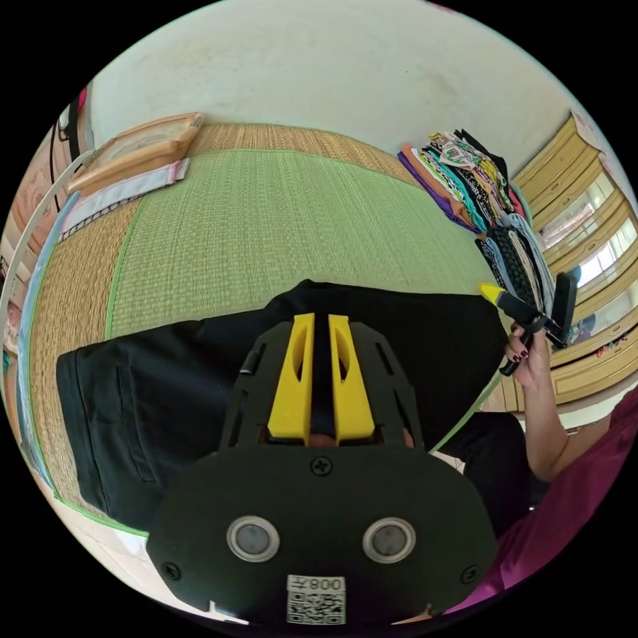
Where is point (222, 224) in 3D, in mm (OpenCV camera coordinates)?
(-178, -174, 298)

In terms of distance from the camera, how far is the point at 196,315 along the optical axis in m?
0.233

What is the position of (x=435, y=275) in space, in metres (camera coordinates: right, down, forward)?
(0.321, -0.120, 0.455)

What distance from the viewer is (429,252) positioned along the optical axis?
19.18 inches

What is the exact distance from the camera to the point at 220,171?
1.134 feet

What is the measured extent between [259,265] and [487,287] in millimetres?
794

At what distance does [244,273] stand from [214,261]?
56 millimetres

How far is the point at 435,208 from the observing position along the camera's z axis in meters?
0.672

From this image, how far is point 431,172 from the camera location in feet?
2.163

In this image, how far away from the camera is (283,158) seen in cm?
43.4

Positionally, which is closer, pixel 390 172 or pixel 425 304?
pixel 425 304

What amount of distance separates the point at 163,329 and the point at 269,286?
0.167 meters

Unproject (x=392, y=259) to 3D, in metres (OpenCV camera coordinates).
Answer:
(0.171, -0.140, 0.407)

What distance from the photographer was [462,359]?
362 mm

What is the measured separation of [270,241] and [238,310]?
142 millimetres

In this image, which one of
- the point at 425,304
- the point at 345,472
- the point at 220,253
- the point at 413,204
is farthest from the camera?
the point at 413,204

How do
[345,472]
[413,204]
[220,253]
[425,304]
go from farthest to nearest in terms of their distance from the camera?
1. [413,204]
2. [425,304]
3. [220,253]
4. [345,472]

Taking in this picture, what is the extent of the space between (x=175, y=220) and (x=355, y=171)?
1.867 feet

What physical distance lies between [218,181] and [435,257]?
2.043 feet

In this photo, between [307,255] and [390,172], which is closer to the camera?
[307,255]

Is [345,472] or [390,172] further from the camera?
[390,172]

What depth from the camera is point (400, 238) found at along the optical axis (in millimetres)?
453

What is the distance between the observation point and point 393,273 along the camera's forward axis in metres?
0.391
